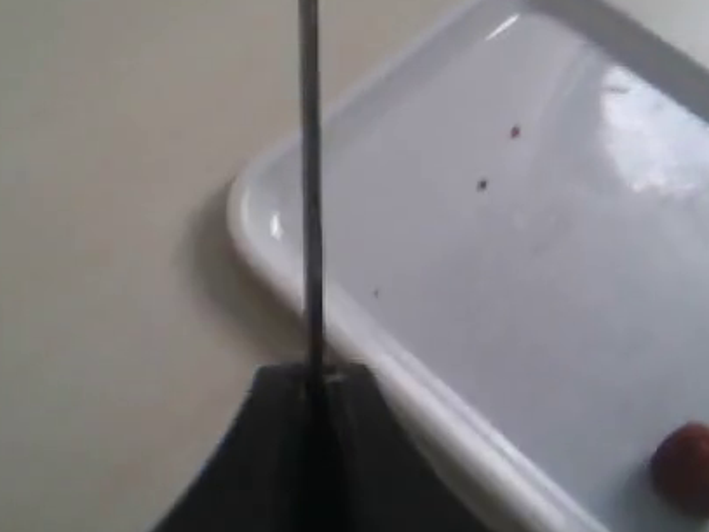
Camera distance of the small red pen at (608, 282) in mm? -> Not in view.
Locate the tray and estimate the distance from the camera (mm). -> (276, 222), 283 millimetres
